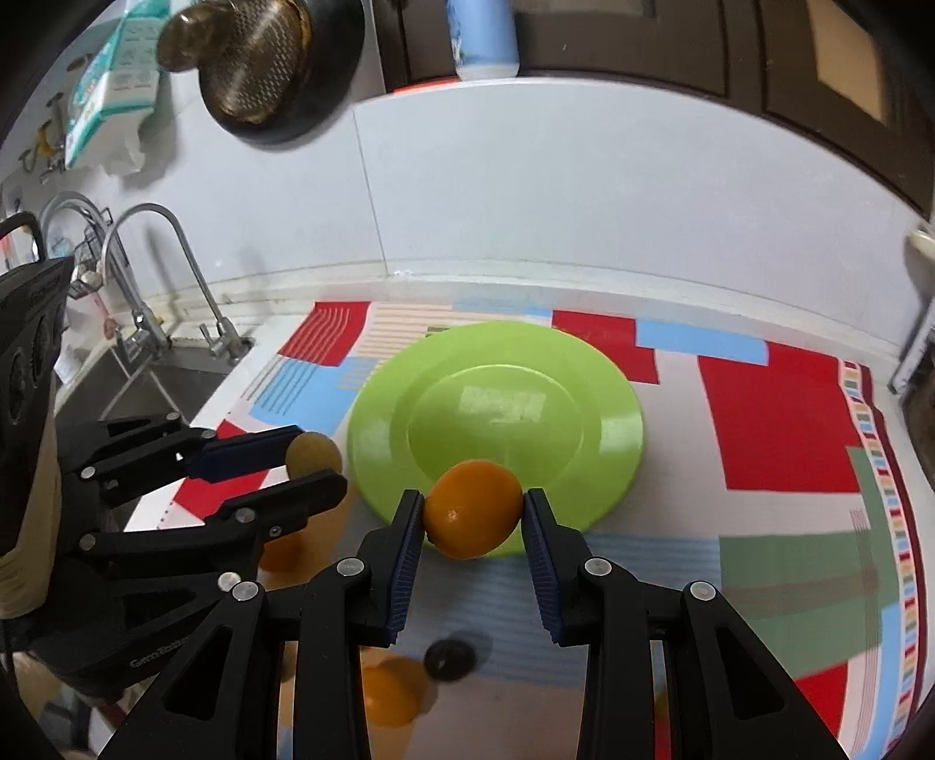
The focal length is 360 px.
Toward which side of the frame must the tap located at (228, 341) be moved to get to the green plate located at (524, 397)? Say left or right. right
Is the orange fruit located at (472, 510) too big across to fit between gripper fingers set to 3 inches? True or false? false
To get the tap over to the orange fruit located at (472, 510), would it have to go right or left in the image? right
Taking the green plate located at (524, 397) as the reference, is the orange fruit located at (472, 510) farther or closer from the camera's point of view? closer
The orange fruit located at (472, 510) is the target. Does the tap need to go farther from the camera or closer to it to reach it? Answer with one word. closer
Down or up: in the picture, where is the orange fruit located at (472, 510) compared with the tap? down
